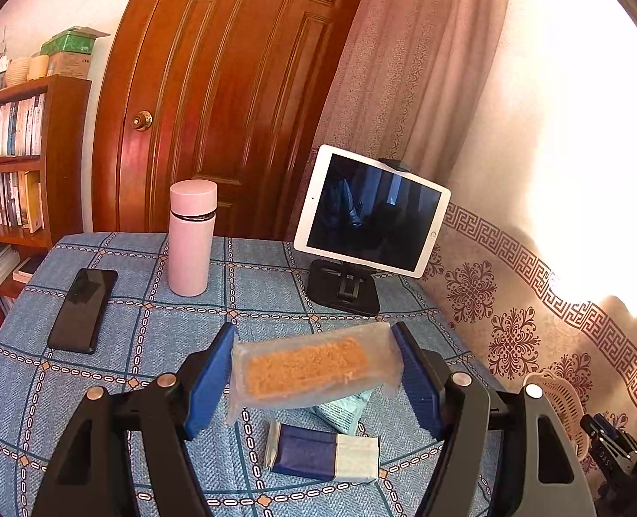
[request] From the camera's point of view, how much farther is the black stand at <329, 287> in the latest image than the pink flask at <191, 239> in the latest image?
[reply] The gap is 0.168 meters.
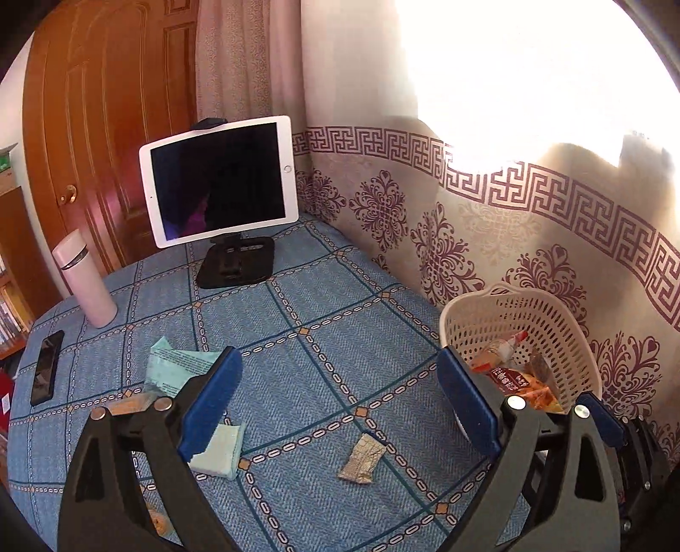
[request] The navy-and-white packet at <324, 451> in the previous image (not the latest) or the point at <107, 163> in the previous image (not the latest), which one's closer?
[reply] The navy-and-white packet at <324, 451> in the previous image (not the latest) is in front.
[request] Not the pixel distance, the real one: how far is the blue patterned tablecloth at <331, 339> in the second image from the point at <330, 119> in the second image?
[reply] Somewhere around 0.348 meters.
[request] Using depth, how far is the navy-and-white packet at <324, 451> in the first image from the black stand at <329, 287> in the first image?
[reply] My estimate is 0.310 meters.
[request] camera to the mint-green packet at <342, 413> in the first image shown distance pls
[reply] The depth is 0.256 meters.
